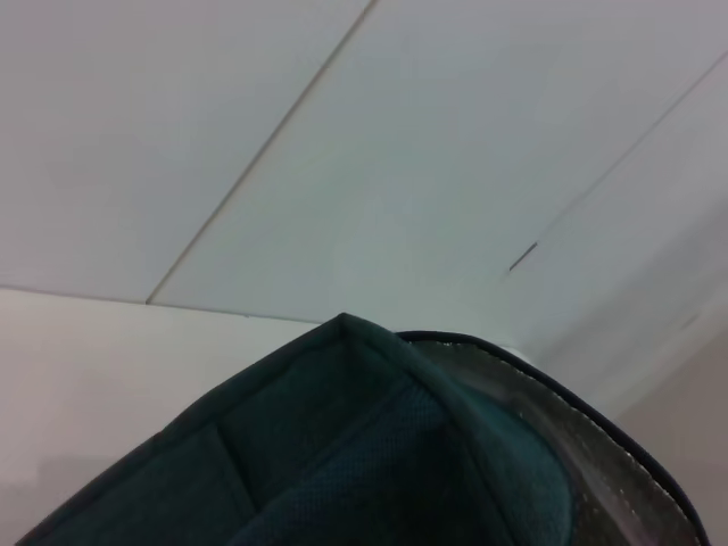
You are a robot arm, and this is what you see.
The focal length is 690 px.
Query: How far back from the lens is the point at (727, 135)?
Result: Around 73.2 centimeters.
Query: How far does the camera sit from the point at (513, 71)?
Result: 46.6 centimeters.
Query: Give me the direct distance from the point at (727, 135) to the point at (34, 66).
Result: About 68.3 centimeters, straight-line.
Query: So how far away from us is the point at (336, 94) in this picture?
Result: Its depth is about 39.8 centimeters.
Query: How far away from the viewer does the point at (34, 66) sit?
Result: About 29.9 centimeters.
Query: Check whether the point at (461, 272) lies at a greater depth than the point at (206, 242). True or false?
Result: true
